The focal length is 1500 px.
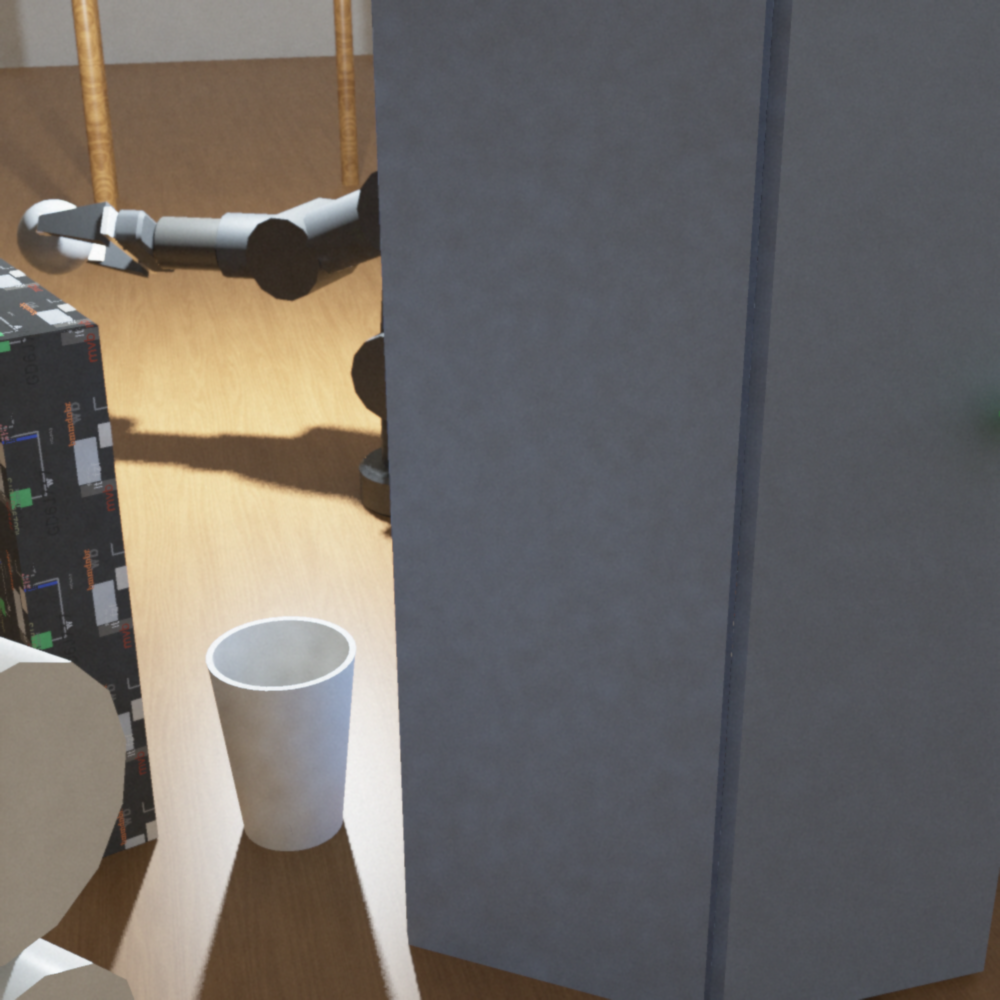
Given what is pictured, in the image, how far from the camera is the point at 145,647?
103.1 cm

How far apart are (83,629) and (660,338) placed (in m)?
0.35

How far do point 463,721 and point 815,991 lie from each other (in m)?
0.21

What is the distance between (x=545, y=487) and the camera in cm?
62.2

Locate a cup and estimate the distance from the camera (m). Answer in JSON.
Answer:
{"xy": [286, 726], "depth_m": 0.779}

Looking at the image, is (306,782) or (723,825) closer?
(723,825)

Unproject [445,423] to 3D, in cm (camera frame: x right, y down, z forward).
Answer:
(-2.3, -3.2, 62.9)

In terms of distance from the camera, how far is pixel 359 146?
2.73m

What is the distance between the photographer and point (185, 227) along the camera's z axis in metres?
1.28

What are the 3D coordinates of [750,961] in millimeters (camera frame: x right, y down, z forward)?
(114, 209, 679)

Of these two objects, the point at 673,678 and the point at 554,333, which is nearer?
the point at 554,333

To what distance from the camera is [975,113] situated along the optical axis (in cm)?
54.6

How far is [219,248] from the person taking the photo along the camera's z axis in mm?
1265

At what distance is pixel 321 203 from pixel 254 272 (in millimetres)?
85

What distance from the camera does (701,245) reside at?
55.8 cm

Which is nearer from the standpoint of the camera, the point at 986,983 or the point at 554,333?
the point at 554,333

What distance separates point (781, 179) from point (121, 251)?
92.7cm

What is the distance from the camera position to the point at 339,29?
2.32 metres
